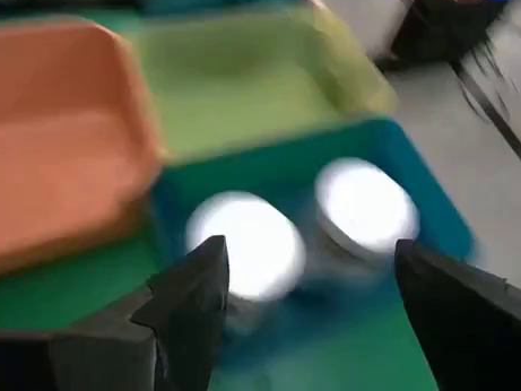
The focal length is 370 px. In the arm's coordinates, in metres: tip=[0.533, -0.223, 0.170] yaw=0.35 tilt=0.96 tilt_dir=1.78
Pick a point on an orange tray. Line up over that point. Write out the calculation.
Orange tray: pixel (36, 164)
Spot straight below the gripper: (251, 351)
Error right in the image ≈ -0.168 m
Error up in the image ≈ 0.122 m
Image right, in the arm's axes = (cos(yaw), sin(yaw)) = (cos(0.35), sin(0.35)) = (0.939, 0.343)
Image up, in the arm's axes = (-sin(yaw), cos(yaw)) = (-0.343, 0.939)
Move = error right · image right + error up · image up = -0.168 · (0.939, 0.343) + 0.122 · (-0.343, 0.939) = (-0.200, 0.057) m
Goal = tip + move = (0.533, -0.223) + (-0.200, 0.057) = (0.333, -0.166) m
Distance to move = √((-0.200)² + 0.057²) = 0.208 m
Lined up before moving (within 0.02 m)? 0.208 ≥ 0.02, so no
